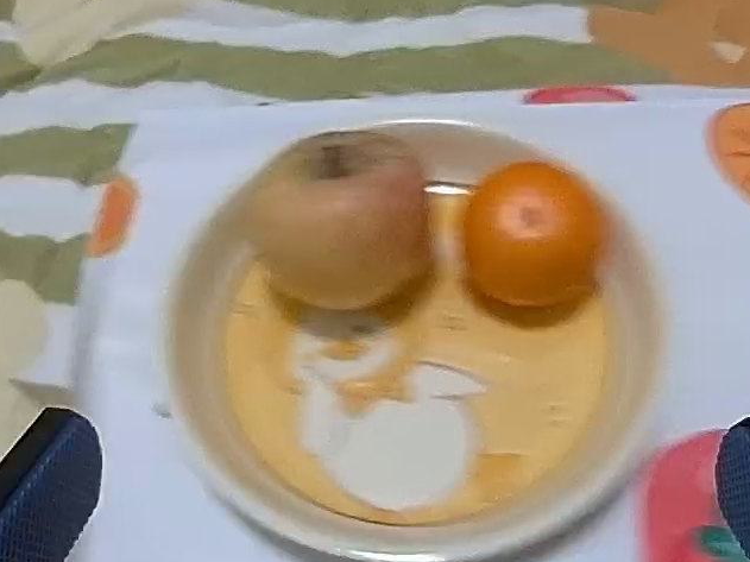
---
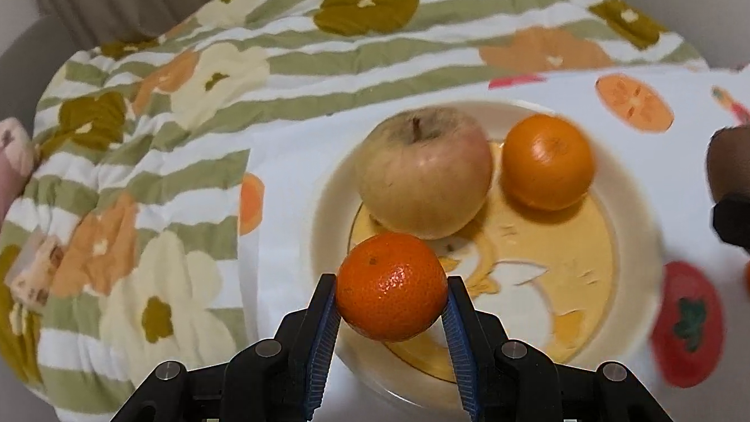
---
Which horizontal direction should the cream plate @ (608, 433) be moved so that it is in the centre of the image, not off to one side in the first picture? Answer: left
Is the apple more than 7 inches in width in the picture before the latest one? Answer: no
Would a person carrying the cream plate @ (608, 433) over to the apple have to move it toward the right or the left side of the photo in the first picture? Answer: left
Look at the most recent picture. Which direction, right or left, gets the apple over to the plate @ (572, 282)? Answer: right
